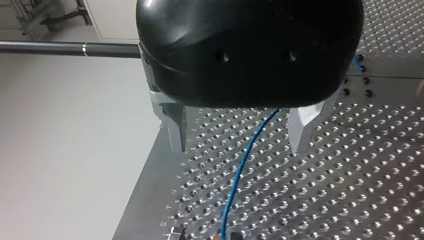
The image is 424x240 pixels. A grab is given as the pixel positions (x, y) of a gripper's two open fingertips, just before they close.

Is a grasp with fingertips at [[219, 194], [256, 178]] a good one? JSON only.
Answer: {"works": true}

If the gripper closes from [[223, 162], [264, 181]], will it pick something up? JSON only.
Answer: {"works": true}

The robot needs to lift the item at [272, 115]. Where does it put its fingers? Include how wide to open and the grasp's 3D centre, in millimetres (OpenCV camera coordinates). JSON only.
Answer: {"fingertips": [[237, 155], [260, 162]], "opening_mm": 29, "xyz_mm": [41, 39, 363]}

